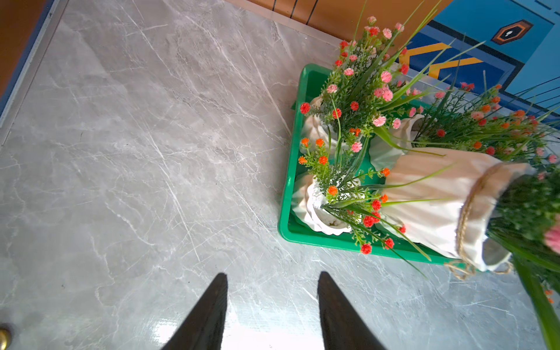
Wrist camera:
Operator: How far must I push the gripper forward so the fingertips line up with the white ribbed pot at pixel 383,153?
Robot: 24.8 cm.
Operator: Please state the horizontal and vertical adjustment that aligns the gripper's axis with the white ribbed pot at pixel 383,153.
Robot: 18.6 cm right, then 3.7 cm down.
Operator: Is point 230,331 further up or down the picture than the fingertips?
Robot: Down.
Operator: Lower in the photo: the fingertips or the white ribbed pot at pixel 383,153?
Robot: The fingertips.
